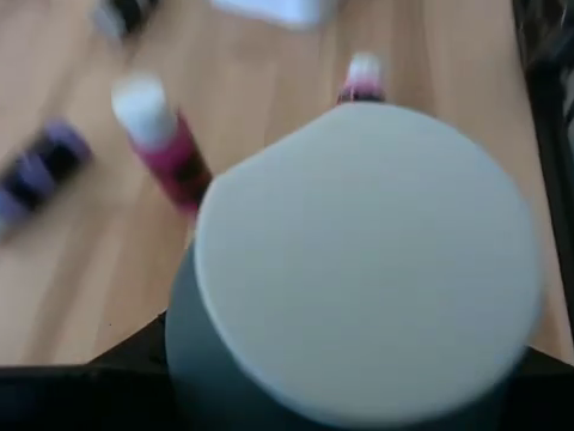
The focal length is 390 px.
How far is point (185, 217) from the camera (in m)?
0.270
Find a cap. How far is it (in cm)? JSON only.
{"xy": [146, 115], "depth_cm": 18.8}
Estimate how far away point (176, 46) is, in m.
0.344
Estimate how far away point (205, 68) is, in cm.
32.8
